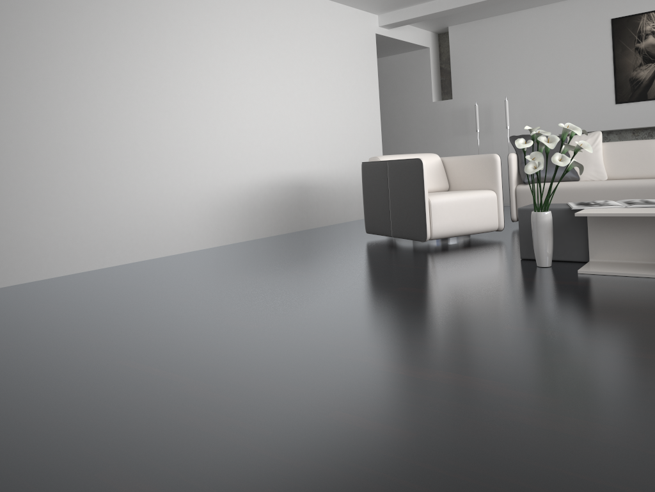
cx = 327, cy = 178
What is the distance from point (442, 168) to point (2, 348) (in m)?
3.59

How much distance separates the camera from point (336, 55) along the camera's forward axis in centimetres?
637

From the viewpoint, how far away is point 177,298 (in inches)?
115

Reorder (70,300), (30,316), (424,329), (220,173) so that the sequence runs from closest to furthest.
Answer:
1. (424,329)
2. (30,316)
3. (70,300)
4. (220,173)

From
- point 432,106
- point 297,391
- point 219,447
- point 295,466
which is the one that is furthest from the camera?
point 432,106

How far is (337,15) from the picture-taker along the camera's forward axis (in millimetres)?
6418

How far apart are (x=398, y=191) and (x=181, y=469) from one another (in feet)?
10.7

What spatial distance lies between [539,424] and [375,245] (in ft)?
10.2

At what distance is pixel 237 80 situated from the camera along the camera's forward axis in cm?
519

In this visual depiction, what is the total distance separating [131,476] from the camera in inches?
47.3

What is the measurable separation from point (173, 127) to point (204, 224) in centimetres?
87

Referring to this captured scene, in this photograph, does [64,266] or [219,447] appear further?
[64,266]

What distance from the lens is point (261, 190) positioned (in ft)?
17.7

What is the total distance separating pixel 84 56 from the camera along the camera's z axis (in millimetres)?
4053

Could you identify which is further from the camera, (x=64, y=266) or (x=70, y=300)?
(x=64, y=266)

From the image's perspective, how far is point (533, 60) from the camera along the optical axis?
7.21m

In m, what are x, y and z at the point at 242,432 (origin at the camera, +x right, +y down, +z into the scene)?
(-0.21, 0.62, 1.37)

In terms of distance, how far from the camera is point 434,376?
1.66 m

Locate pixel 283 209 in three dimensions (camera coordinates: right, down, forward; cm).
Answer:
(-44, 31, 560)

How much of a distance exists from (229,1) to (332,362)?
4.10 meters

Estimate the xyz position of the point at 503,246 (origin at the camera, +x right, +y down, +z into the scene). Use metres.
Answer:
(1.24, 0.48, 3.99)

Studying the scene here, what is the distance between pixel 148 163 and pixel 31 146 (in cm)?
90
